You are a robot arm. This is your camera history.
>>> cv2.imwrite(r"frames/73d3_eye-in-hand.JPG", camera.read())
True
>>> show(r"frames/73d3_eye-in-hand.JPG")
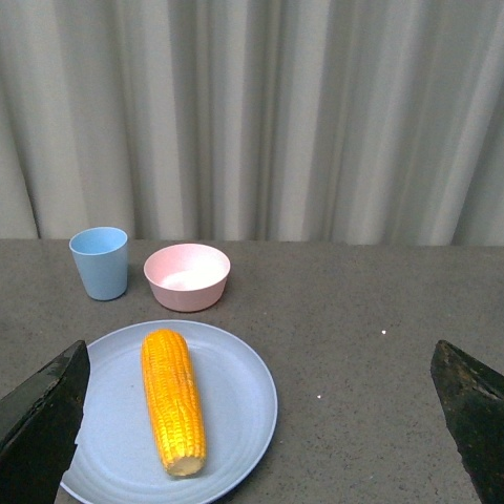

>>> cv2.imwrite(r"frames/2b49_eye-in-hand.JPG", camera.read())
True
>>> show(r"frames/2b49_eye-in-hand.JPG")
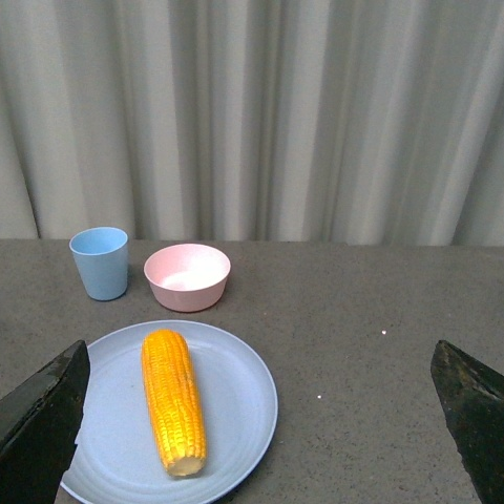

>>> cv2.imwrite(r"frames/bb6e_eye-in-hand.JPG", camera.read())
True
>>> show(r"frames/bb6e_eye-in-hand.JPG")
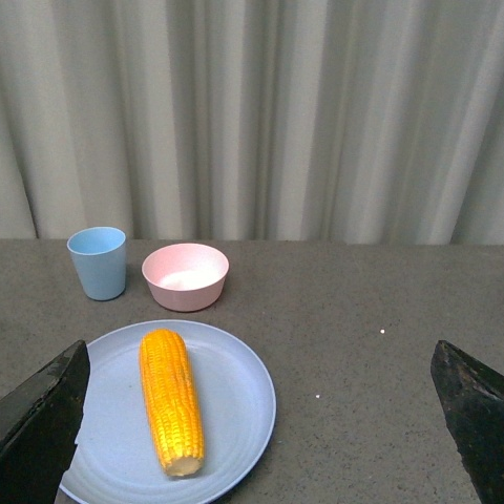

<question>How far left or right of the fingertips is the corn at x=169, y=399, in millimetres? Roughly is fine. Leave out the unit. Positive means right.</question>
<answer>-52</answer>
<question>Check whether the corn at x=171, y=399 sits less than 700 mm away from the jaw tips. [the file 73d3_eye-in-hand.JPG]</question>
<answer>yes</answer>
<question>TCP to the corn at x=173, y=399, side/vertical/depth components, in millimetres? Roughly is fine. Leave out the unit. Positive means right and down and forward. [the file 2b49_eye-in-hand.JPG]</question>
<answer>[-49, 231, 186]</answer>
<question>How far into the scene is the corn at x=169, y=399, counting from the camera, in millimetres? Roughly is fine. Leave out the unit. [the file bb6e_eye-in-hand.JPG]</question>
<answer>377</answer>
